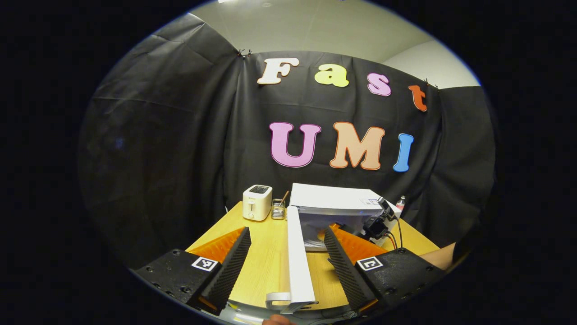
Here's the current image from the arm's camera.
Relative to the camera, the small bottle at column 400, row 202 sits at a depth of 70 cm.
Measured from the camera, the closer of the microwave door at column 298, row 257 and the wooden table at column 266, row 266 is the microwave door.
Judging by eye, the white microwave oven at column 336, row 205 is 46 cm from the camera.
The camera depth at the white toaster at column 257, row 201 is 68 cm.
Looking through the camera, point column 237, row 107 is about 88 cm away.
From the viewpoint of this photo, point column 283, row 168 is 93 cm away.
From the viewpoint of this photo, point column 243, row 136 is 93 cm away.
In this photo, of point column 182, row 246 and point column 374, row 114, the one closer to the camera is point column 182, row 246.
